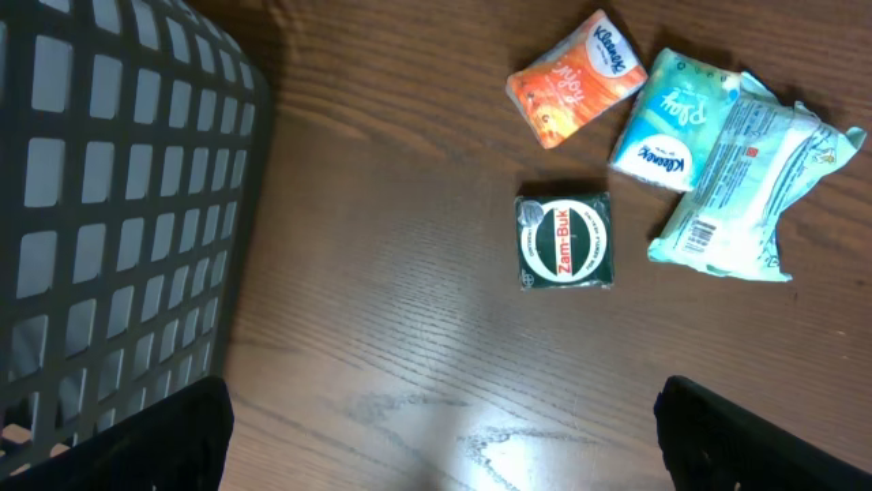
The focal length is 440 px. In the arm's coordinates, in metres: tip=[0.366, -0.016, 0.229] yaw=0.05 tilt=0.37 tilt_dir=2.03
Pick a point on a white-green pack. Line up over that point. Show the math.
White-green pack: pixel (777, 150)
Spot straight below the gripper: (487, 253)
Offset right in the picture ≈ 0.168 m
Offset up in the picture ≈ 0.071 m
Picture right, in the arm's axes = (cos(yaw), sin(yaw)) = (cos(0.05), sin(0.05)) = (0.999, 0.050)
Picture up, in the arm's axes = (-sin(yaw), cos(yaw)) = (-0.050, 0.999)
Move = offset right · picture right + offset up · picture up = 0.168 · (0.999, 0.050) + 0.071 · (-0.050, 0.999) = (0.164, 0.079) m
Target = tip + move = (0.366, -0.016) + (0.164, 0.079) = (0.530, 0.063) m
Distance to move = √(0.164² + 0.079²) = 0.182 m
Lined up before moving (within 0.02 m)? 0.182 ≥ 0.02, so no
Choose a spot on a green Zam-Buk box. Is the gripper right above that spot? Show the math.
Green Zam-Buk box: pixel (564, 224)
Spot straight below the gripper: (487, 253)
Offset right in the picture ≈ 0.052 m
Offset up in the picture ≈ 0.024 m
Picture right, in the arm's axes = (cos(yaw), sin(yaw)) = (cos(0.05), sin(0.05)) = (0.999, 0.050)
Picture up, in the arm's axes = (-sin(yaw), cos(yaw)) = (-0.050, 0.999)
Move = offset right · picture right + offset up · picture up = 0.052 · (0.999, 0.050) + 0.024 · (-0.050, 0.999) = (0.051, 0.027) m
Target = tip + move = (0.366, -0.016) + (0.051, 0.027) = (0.417, 0.011) m
Distance to move = √(0.051² + 0.027²) = 0.058 m
Lined up (within 0.02 m)? 0.058 ≥ 0.02, so no
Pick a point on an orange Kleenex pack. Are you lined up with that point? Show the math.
Orange Kleenex pack: pixel (589, 74)
Spot straight below the gripper: (487, 253)
Offset right in the picture ≈ 0.061 m
Offset up in the picture ≈ 0.117 m
Picture right, in the arm's axes = (cos(yaw), sin(yaw)) = (cos(0.05), sin(0.05)) = (0.999, 0.050)
Picture up, in the arm's axes = (-sin(yaw), cos(yaw)) = (-0.050, 0.999)
Move = offset right · picture right + offset up · picture up = 0.061 · (0.999, 0.050) + 0.117 · (-0.050, 0.999) = (0.055, 0.120) m
Target = tip + move = (0.366, -0.016) + (0.055, 0.120) = (0.421, 0.104) m
Distance to move = √(0.055² + 0.120²) = 0.132 m
Lined up (within 0.02 m)? 0.132 ≥ 0.02, so no
